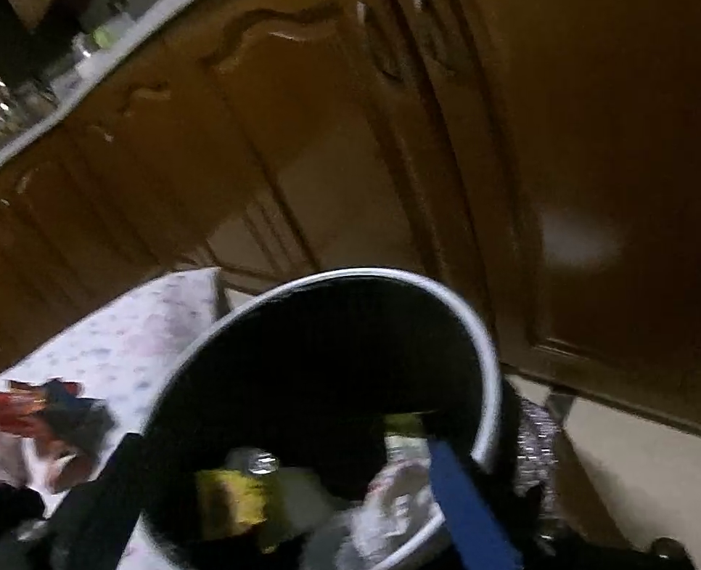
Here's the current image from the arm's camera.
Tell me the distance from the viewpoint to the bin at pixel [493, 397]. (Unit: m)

0.174 metres

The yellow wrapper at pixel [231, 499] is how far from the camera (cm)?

23.6 centimetres

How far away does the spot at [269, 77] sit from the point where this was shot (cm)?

60.8 centimetres

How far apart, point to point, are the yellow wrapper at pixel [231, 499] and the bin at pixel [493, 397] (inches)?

6.4 inches

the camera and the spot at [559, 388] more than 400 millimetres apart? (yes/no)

Yes

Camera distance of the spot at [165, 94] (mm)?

792 millimetres

